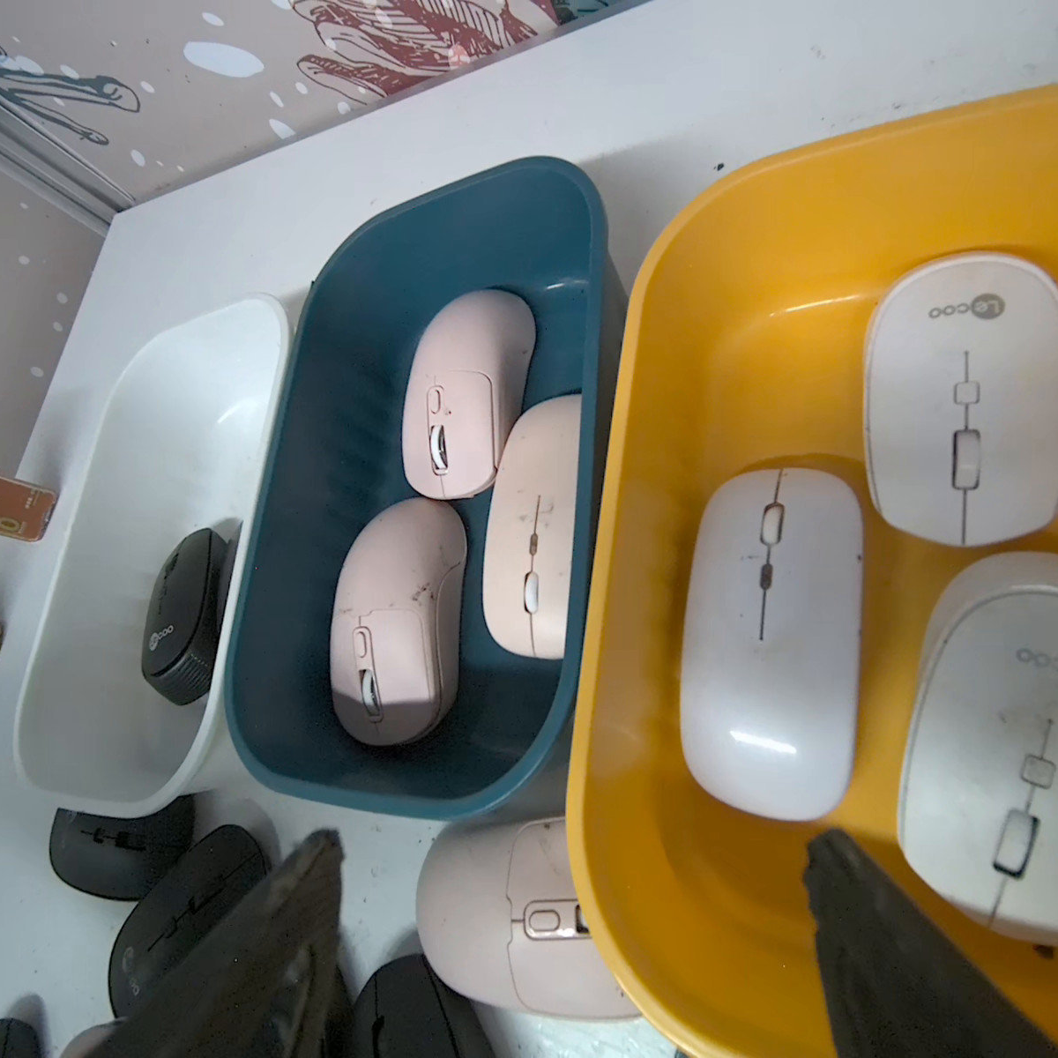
the blue bin at <506, 229> max extent:
0.245 m.
more distant: the blue bin at <506, 229> or the matte black oval wireless mouse at <413, 1019>:
The blue bin.
